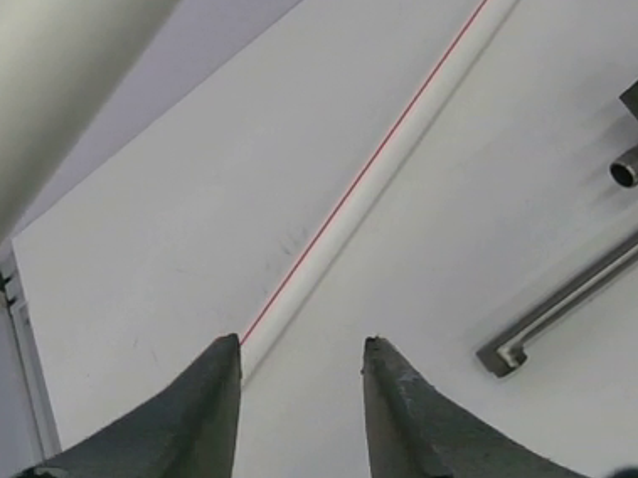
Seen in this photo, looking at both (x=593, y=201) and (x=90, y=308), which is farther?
(x=90, y=308)

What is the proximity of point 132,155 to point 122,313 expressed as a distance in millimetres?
164

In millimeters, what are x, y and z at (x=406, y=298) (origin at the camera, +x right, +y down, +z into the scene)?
(61, 42, 465)

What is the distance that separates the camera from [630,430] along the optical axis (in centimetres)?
37.5

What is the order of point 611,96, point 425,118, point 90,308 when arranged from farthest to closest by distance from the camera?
point 90,308, point 425,118, point 611,96

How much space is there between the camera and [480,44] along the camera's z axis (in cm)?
52.1

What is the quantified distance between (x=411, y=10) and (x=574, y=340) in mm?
313

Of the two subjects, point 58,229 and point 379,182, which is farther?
point 58,229

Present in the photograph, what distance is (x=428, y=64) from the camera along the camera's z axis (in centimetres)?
54.0

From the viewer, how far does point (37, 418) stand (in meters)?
0.575

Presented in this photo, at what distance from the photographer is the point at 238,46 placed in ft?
2.091

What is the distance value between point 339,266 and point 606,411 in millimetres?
208

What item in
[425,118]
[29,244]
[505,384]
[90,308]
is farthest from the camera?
[29,244]

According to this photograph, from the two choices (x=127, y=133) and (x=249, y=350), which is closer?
(x=249, y=350)

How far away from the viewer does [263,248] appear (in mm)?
536

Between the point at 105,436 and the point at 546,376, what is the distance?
364 mm

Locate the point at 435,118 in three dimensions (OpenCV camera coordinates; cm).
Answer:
(8.9, -9.2, 51.5)

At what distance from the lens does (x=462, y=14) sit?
0.545m

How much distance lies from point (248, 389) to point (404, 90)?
0.876ft

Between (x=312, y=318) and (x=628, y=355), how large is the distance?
0.700ft

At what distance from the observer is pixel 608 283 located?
1.350 ft

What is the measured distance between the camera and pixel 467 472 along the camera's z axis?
0.075 m

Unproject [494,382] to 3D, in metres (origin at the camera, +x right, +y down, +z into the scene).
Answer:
(0.111, 0.092, 0.417)
